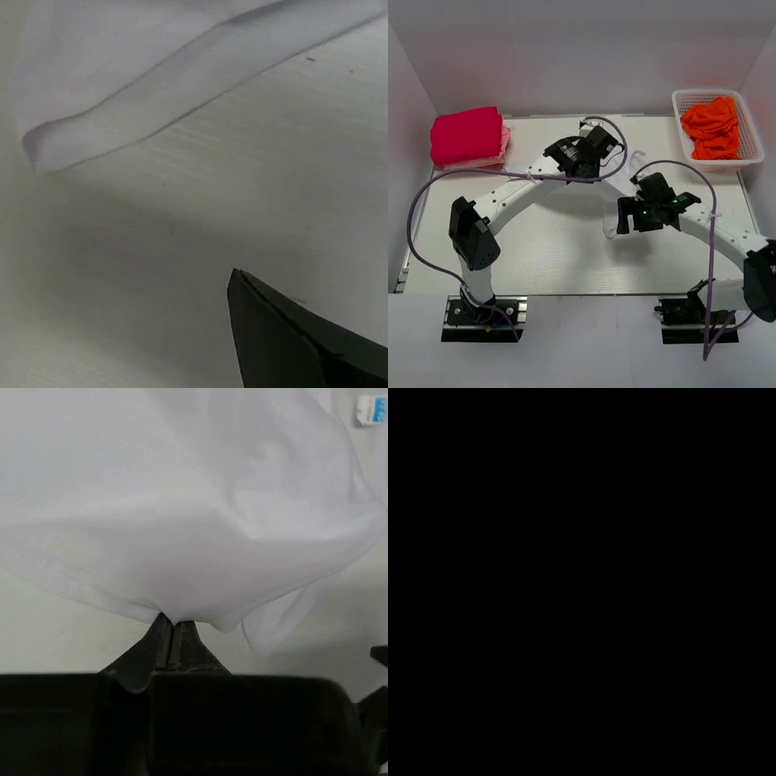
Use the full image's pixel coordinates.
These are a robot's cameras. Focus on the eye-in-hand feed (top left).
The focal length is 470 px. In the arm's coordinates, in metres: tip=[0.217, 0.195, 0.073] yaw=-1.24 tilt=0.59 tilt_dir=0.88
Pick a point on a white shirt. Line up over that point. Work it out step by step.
White shirt: at (222, 43)
Where the gripper would land: (157, 218)
Error right in the picture ≈ 0.022 m
Error up in the picture ≈ 0.071 m
Picture right, in the arm's axes = (cos(yaw), sin(yaw)) = (cos(-1.24), sin(-1.24)) = (0.325, -0.946)
Picture up, in the arm's axes = (-sin(yaw), cos(yaw)) = (0.946, 0.325)
Move = error right × picture right + error up × picture up = 0.022 × (0.325, -0.946) + 0.071 × (0.946, 0.325) = (0.074, 0.002) m
New position = tip + move = (0.217, 0.195) + (0.074, 0.002) = (0.291, 0.197) m
Distance to move = √(0.074² + 0.002²) = 0.074 m
Already lined up (within 0.02 m)? 0.074 ≥ 0.02, so no
